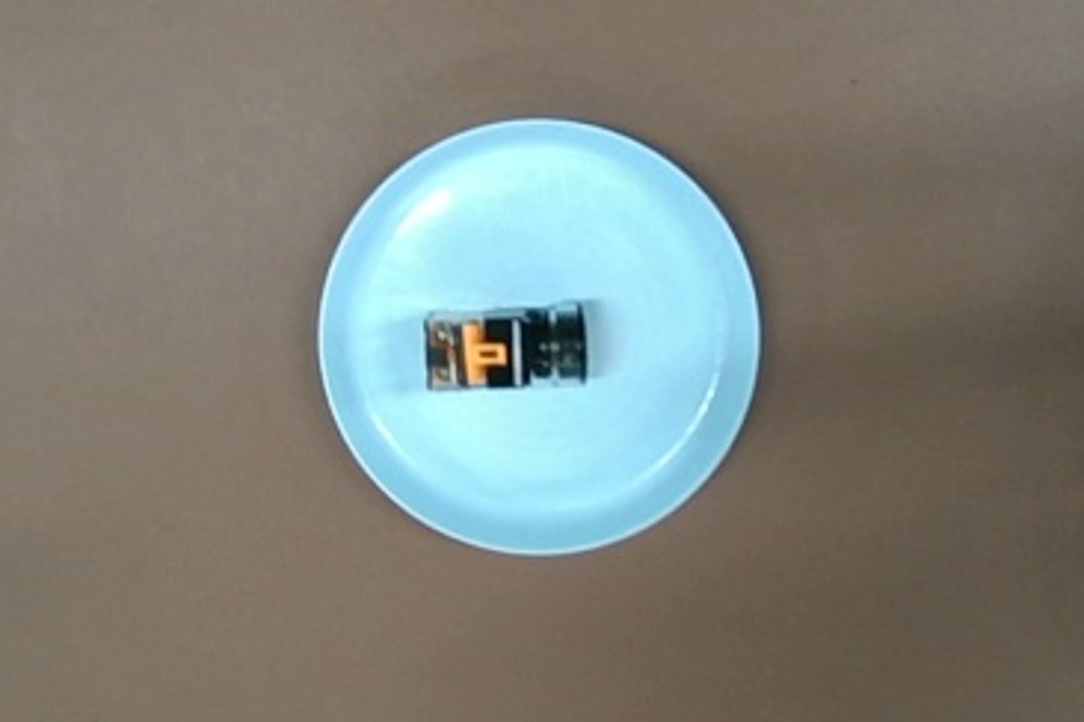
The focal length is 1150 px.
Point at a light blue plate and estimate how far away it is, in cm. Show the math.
Location: (513, 214)
Edge pixels: (321, 338), (759, 338)
Span in pixels = 759 - 321 = 438 px
Physical span ≈ 18.5 cm
Distance from the camera = focal length * physical span / span in pixels = 1150 * 18.5 / 438 = 48.6 cm
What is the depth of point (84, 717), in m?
0.54
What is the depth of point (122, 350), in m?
0.51
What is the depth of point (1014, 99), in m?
0.48
